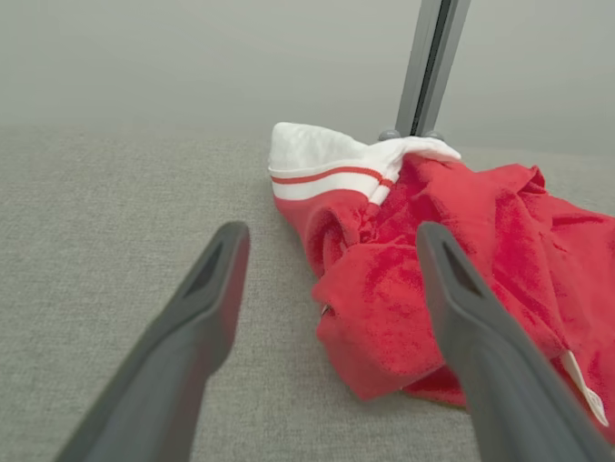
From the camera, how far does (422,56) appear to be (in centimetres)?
64.6

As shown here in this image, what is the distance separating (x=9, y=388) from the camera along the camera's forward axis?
0.201 meters

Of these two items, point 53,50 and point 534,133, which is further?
point 534,133

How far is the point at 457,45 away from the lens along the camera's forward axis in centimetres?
64.1

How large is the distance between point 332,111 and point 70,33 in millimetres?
378

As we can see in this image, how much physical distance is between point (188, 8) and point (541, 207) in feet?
1.755

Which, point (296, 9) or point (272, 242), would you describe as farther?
point (296, 9)

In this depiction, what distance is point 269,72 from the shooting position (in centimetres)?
65.0

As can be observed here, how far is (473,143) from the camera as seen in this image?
0.746 meters

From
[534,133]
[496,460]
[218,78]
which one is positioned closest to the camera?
[496,460]

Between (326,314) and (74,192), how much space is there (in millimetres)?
225

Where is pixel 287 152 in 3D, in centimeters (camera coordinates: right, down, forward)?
(-1.2, -4.8, 27.4)

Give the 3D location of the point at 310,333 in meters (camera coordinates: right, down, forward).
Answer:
(0.002, 0.051, 0.226)

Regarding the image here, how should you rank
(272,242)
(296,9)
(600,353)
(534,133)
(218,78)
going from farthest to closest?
(534,133) → (218,78) → (296,9) → (272,242) → (600,353)

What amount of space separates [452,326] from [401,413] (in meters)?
0.133

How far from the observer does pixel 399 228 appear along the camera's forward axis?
18.4cm

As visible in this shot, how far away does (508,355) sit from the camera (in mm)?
69

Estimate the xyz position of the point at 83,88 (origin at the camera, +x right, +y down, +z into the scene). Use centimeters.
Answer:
(-32.3, -20.6, 65.7)

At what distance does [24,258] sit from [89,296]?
53mm

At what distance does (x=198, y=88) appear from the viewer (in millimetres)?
662

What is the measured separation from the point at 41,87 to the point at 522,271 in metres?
0.705

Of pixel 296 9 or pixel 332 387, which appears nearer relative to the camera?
pixel 332 387

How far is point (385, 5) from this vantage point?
59.5cm
